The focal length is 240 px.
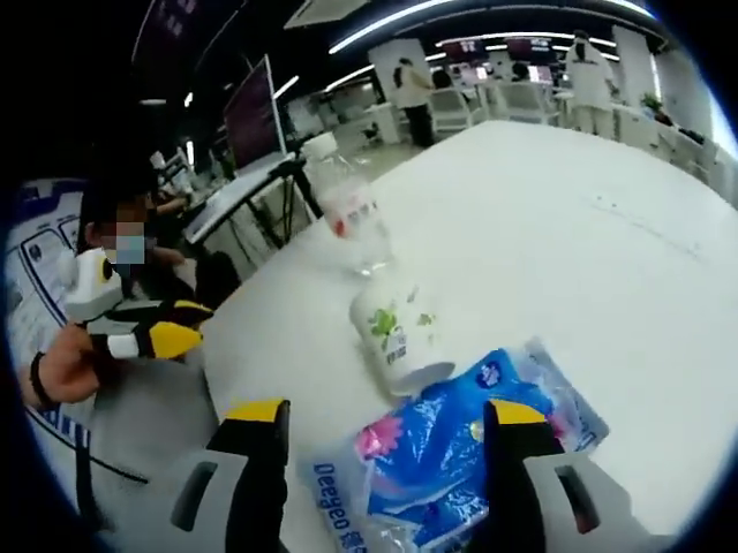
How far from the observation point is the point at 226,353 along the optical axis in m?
0.30

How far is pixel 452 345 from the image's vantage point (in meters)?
0.21

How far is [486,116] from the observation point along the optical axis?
2.24m

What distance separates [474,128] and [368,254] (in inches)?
31.07

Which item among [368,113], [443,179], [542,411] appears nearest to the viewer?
[542,411]

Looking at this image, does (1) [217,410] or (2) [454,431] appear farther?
(1) [217,410]

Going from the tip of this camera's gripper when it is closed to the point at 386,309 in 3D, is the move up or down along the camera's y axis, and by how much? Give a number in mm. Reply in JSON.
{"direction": "up", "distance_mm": 38}

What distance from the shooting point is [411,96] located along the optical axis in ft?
7.28

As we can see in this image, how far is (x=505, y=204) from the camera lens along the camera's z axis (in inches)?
13.00

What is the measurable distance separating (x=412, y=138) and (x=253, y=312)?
3.25m

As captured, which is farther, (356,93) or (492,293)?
(356,93)

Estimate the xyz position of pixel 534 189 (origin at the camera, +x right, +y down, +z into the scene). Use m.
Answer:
(0.267, -0.168, 0.337)

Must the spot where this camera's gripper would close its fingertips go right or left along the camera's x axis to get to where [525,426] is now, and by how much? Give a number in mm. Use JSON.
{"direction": "right", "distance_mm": 42}

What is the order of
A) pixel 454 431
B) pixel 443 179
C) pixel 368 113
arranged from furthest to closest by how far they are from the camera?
pixel 368 113 > pixel 443 179 > pixel 454 431

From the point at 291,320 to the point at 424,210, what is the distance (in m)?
0.27

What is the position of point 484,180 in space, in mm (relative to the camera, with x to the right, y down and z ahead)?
(200, -202, 404)

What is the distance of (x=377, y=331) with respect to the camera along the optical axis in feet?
0.58

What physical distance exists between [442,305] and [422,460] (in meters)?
0.15

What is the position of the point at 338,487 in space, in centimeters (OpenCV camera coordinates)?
(-3.1, 15.1, 13.4)

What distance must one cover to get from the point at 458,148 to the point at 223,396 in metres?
0.76

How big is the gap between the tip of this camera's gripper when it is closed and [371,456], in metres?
0.06

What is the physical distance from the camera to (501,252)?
266 mm

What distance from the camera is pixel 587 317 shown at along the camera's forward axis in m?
0.17

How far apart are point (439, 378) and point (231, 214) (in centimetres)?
41.3

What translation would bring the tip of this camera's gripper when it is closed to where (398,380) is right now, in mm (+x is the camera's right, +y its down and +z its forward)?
(1, 8, 28)

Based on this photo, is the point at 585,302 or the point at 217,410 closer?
the point at 585,302

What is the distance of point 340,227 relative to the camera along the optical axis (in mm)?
257
